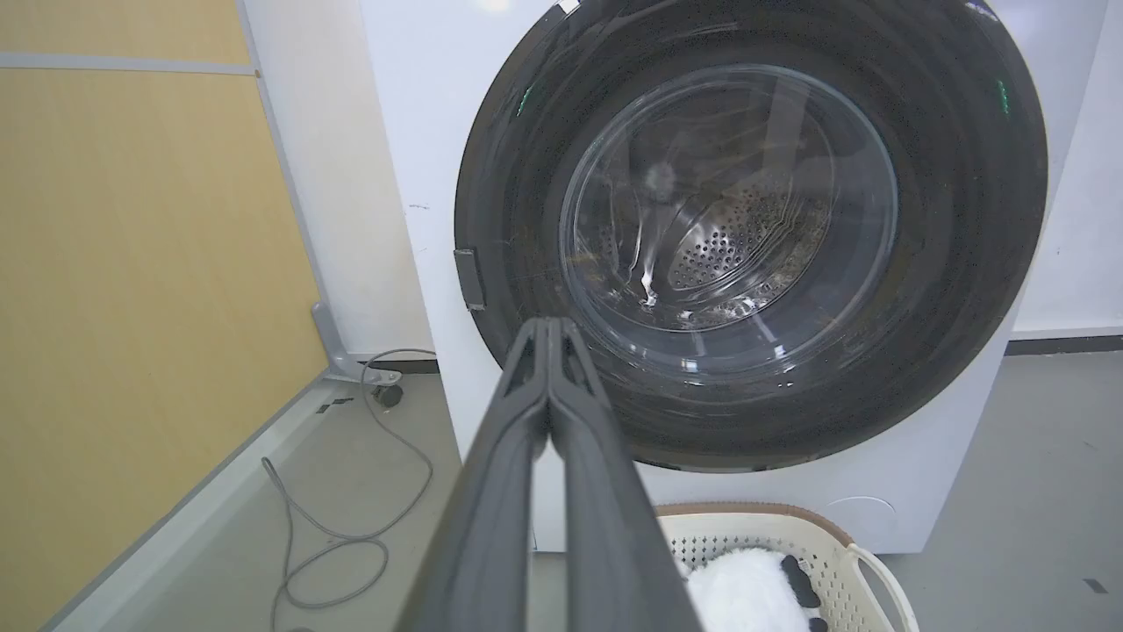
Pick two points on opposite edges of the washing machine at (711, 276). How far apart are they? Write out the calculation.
Physical size ≈ 54.0 cm
Edge pixels: (419, 276), (1025, 276)
Apparent size = 1025 - 419 = 606 px
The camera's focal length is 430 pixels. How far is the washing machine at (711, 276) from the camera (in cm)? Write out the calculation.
Distance = focal length × physical size / apparent size = 430 × 54.0 / 606 = 38.3 cm
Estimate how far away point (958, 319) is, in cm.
36.4
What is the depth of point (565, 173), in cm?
40.1
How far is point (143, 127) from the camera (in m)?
0.647
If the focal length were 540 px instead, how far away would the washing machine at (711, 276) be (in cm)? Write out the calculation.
Distance = focal length × physical size / apparent size = 540 × 54.0 / 606 = 48.1 cm
